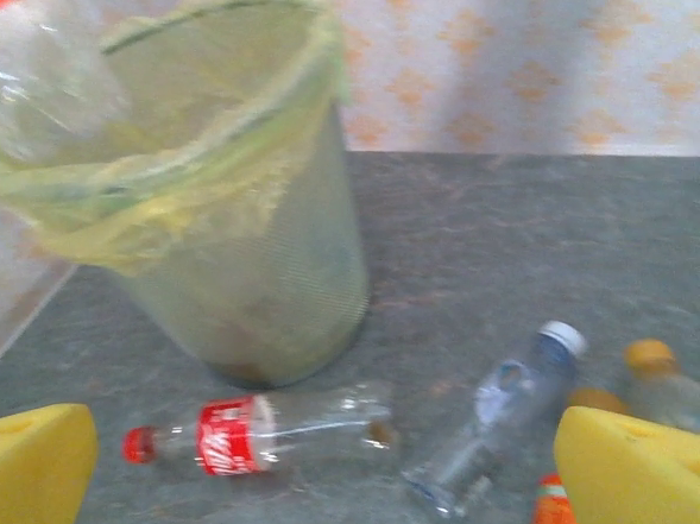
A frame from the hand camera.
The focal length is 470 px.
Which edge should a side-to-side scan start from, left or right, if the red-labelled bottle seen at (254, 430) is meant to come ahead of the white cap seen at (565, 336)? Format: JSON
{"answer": "left"}
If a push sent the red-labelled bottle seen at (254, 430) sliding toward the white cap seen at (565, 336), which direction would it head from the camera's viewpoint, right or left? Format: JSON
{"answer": "right"}
